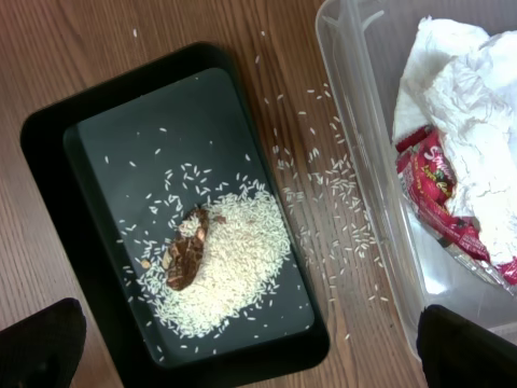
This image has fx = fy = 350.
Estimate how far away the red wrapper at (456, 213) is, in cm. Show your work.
Real span ≈ 13.0 cm
Opposite edges: (402, 140), (510, 286)
Span in pixels = √((510 − 402)² + (286 − 140)²) = 182 px
Distance = focal length × real span ÷ span in pixels = 350 × 13.0 ÷ 182 = 25.0 cm
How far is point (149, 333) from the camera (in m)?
0.34
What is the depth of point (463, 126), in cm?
24.4
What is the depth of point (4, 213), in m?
0.34
